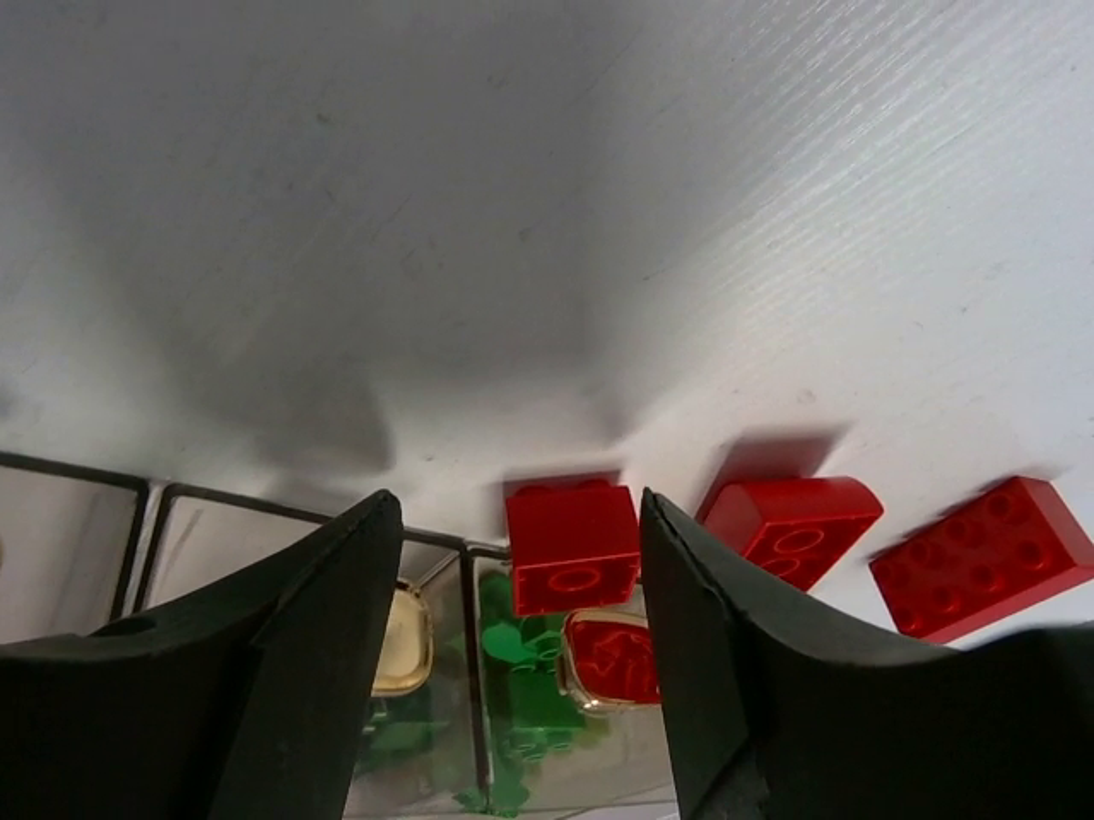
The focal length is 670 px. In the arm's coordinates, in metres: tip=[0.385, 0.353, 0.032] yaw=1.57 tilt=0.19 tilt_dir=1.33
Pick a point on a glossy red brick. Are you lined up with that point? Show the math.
Glossy red brick: at (571, 537)
Where the gripper would land: (511, 451)
Error right in the picture ≈ 0.012 m
Error up in the picture ≈ -0.015 m
Picture right, in the arm's axes = (cos(yaw), sin(yaw)) = (cos(1.57), sin(1.57)) = (0.001, 1.000)
Picture up, in the arm's axes = (-sin(yaw), cos(yaw)) = (-1.000, 0.001)
Move = error right · picture right + error up · picture up = 0.012 · (0.001, 1.000) + (-0.015) · (-1.000, 0.001) = (0.015, 0.012) m
Goal = tip + move = (0.385, 0.353) + (0.015, 0.012) = (0.400, 0.365) m
Length of the move = √(0.015² + 0.012²) = 0.019 m
Lined up (within 0.02 m)? 0.019 < 0.02, so yes
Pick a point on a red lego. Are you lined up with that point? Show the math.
Red lego: at (795, 525)
Where the gripper would land: (511, 451)
Error right in the picture ≈ 0.067 m
Error up in the picture ≈ -0.018 m
Picture right, in the arm's axes = (cos(yaw), sin(yaw)) = (cos(1.57), sin(1.57)) = (0.001, 1.000)
Picture up, in the arm's axes = (-sin(yaw), cos(yaw)) = (-1.000, 0.001)
Move = error right · picture right + error up · picture up = 0.067 · (0.001, 1.000) + (-0.018) · (-1.000, 0.001) = (0.018, 0.067) m
Goal = tip + move = (0.385, 0.353) + (0.018, 0.067) = (0.403, 0.420) m
Length of the move = √(0.018² + 0.067²) = 0.069 m
Lined up (within 0.02 m)? 0.069 ≥ 0.02, so no
